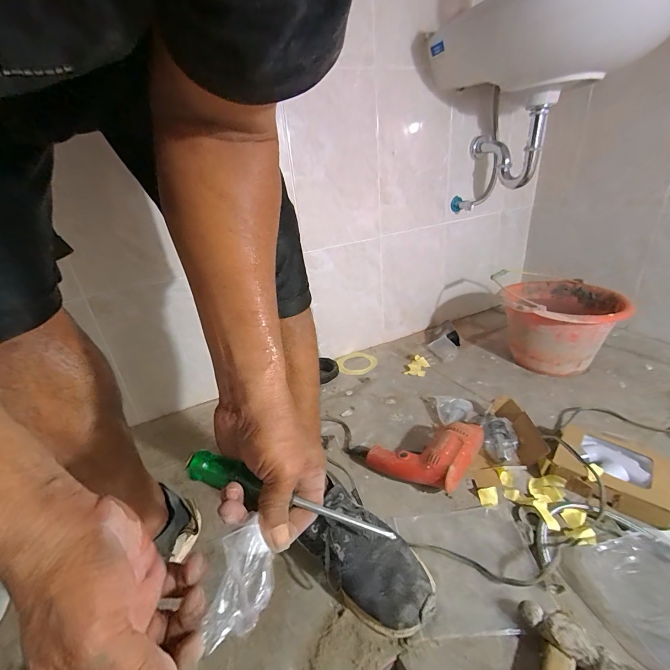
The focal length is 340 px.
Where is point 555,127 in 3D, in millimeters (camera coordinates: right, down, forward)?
(716, -675, 1099)

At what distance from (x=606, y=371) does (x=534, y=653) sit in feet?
2.685

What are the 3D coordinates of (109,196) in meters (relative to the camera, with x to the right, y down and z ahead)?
(-0.444, -0.271, 0.664)

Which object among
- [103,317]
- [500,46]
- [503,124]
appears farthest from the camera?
[503,124]

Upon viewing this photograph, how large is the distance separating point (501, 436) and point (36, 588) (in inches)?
27.81

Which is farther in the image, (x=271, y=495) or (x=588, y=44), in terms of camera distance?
(x=588, y=44)

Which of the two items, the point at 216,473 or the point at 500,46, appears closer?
the point at 216,473

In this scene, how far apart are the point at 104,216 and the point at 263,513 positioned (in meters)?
0.687

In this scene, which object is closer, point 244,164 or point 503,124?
point 244,164

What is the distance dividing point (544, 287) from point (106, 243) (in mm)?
1133

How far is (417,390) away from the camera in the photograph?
88.7 cm

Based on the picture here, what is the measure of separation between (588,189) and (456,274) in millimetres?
443

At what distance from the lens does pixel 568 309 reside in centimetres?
100.5

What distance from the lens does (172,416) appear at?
2.830 ft

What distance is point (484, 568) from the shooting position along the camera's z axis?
19.15 inches

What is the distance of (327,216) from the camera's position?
0.903 meters

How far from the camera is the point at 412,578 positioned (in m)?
0.450

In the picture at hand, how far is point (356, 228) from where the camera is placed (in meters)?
0.943

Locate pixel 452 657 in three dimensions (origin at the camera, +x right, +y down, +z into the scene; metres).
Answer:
(0.141, 0.386, 0.404)

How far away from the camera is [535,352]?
919 mm

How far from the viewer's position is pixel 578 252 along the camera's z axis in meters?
1.313

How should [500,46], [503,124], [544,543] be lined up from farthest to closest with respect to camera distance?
1. [503,124]
2. [500,46]
3. [544,543]

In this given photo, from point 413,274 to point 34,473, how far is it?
3.274 feet
